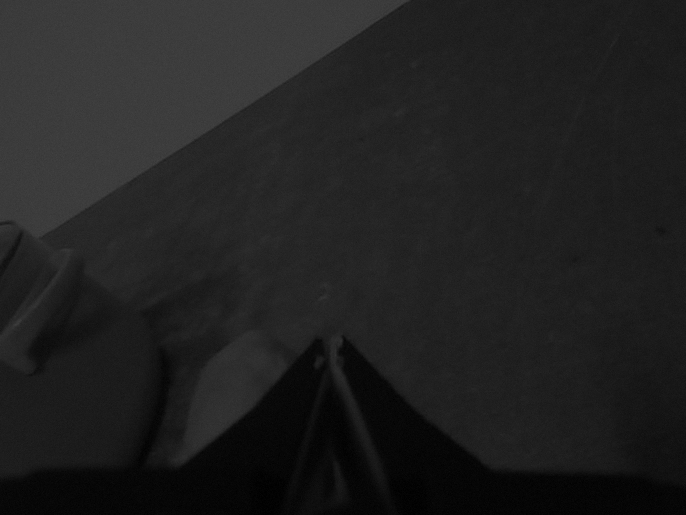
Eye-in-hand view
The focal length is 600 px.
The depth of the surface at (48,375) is 31.8 cm.
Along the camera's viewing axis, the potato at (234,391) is 27.0 cm out.
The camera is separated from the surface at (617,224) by 28.3 cm.
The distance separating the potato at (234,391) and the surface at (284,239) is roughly 21.4 cm.
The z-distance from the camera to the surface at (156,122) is 85.3 cm.
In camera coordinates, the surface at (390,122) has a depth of 50.7 cm.
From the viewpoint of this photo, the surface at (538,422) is 23.9 cm away.
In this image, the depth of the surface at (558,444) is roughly 22.8 cm.
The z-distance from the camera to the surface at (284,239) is 47.1 cm.
